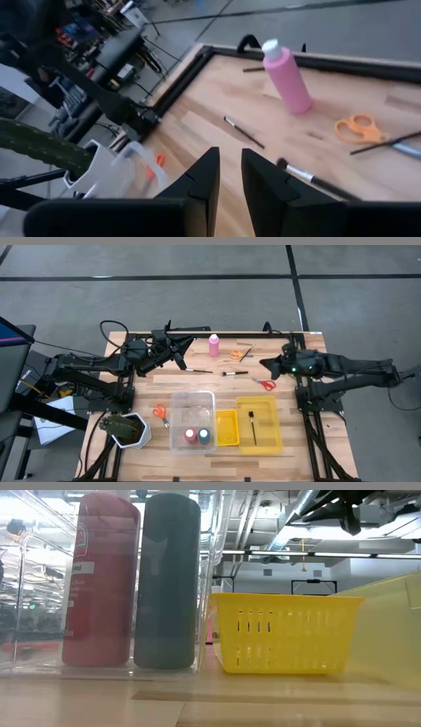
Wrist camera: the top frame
Not the length, the width: how wide is the pink bottle located at (286, 78) in mm?
49mm

